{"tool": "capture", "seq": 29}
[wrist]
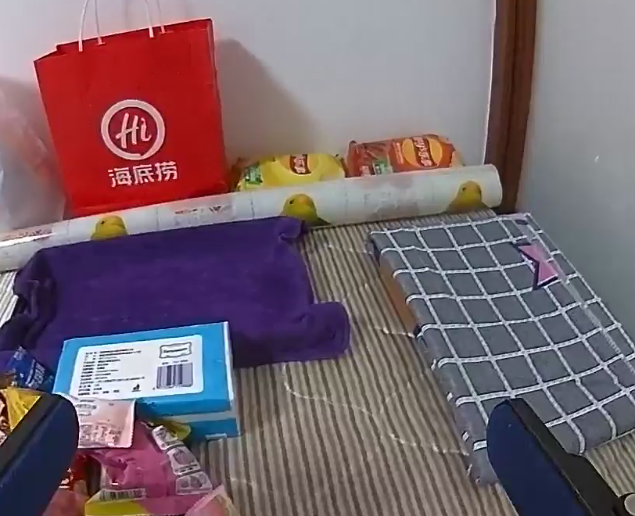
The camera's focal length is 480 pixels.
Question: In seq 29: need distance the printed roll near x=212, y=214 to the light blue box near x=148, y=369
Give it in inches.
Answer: 10.8 inches

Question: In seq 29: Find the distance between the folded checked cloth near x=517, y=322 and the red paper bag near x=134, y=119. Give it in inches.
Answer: 20.1 inches

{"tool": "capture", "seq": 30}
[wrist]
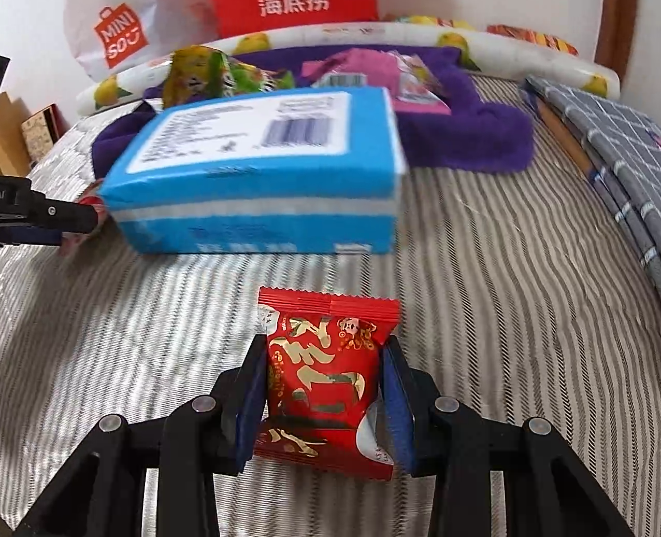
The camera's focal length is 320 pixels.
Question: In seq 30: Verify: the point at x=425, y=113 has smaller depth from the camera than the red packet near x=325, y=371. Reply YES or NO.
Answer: NO

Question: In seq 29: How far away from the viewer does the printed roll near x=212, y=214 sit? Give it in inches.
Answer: 23.7 inches

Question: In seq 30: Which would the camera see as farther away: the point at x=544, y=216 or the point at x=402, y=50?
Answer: the point at x=402, y=50

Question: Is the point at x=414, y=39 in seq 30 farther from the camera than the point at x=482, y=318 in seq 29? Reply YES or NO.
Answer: NO

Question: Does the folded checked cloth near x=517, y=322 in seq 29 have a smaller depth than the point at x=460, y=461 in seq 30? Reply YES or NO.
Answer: NO

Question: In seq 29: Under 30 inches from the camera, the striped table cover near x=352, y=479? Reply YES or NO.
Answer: YES

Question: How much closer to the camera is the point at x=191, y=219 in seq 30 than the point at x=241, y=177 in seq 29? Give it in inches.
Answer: 20.7 inches

